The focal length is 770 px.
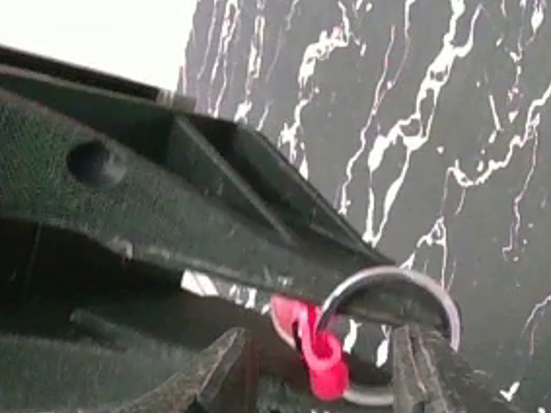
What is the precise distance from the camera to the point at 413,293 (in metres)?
0.151

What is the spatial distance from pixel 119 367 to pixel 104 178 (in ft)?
0.120

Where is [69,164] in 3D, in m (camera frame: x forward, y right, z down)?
(0.141, -0.036, -0.007)

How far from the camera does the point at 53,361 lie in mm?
148

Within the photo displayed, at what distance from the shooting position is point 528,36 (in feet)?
1.066

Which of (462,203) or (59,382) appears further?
(462,203)

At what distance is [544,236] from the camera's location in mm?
310

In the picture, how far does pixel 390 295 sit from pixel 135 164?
0.055 meters

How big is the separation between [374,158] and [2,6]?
41.5 centimetres

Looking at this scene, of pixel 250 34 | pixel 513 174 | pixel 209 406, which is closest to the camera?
pixel 209 406

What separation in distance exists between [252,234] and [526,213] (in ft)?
0.676

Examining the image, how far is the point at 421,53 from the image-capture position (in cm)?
39.6

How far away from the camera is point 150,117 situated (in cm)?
17.7

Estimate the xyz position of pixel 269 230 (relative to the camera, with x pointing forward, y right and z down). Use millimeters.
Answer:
(154, -1, 5)

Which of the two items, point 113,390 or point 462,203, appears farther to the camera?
point 462,203

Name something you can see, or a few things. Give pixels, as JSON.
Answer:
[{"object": "ring", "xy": [402, 293]}]

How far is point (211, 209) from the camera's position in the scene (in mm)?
146

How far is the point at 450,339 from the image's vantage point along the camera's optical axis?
6.02 inches
